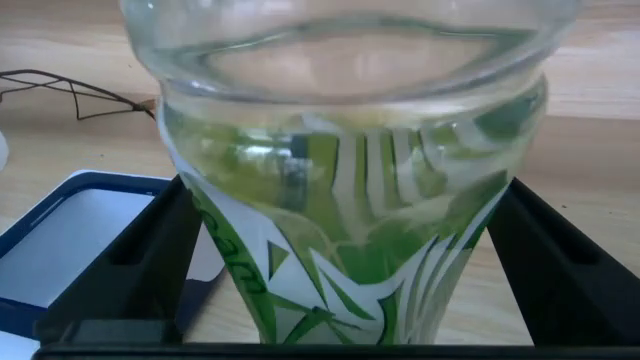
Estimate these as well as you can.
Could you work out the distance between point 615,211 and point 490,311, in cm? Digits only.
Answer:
13.2
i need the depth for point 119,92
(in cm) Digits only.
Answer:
51.6
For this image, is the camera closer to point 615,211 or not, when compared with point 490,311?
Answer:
No.
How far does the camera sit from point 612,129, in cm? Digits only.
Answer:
30.6
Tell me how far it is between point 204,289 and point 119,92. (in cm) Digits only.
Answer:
45.5
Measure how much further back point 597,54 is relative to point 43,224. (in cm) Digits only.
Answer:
13.0
